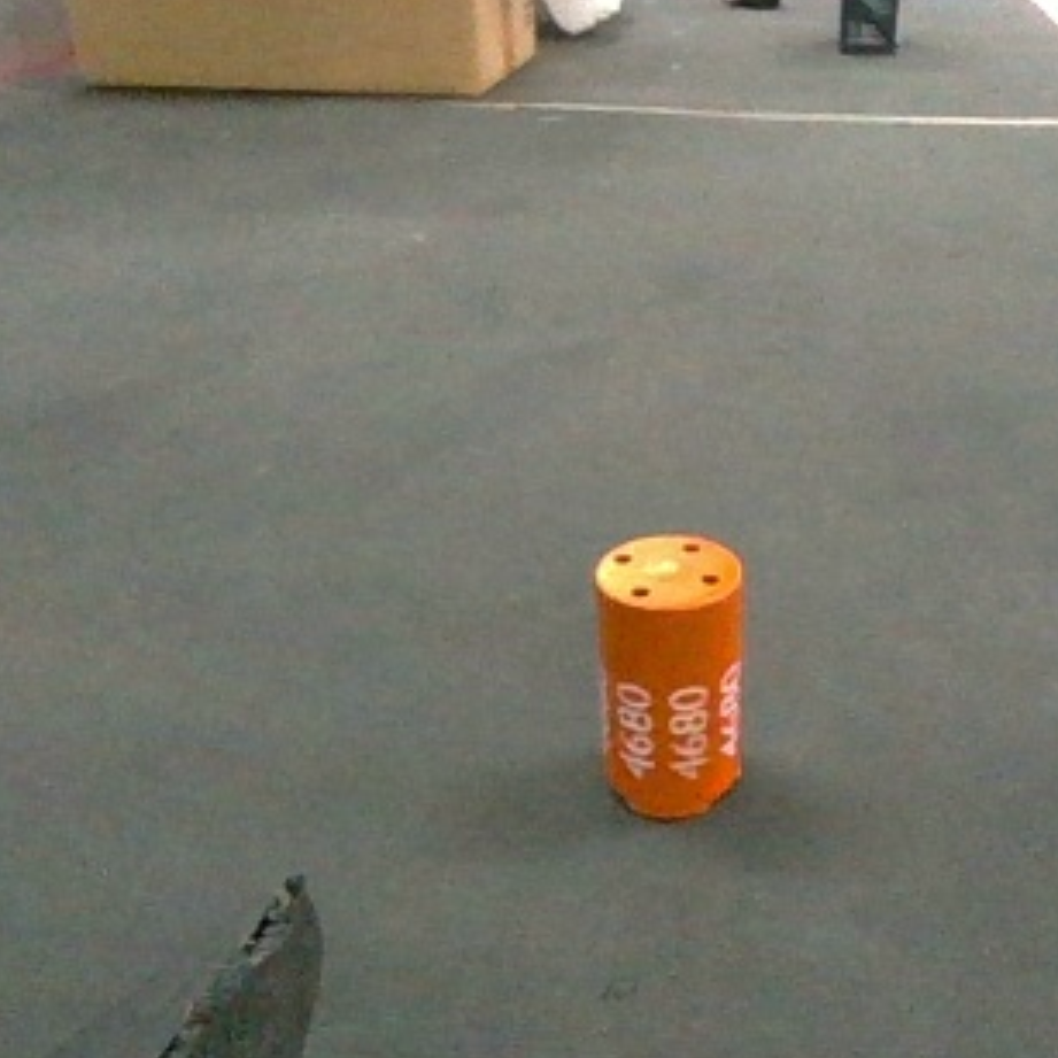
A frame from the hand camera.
How much jaw opening does the orange cap at (666, 677) require (meters)?
Answer: ~0.044 meters
I'm curious how long the orange cap at (666, 677) is. Answer in meters.
Answer: ~0.092 meters
How far from the camera would you say the orange cap at (666, 677) is (meters)?
Answer: ~0.415 meters
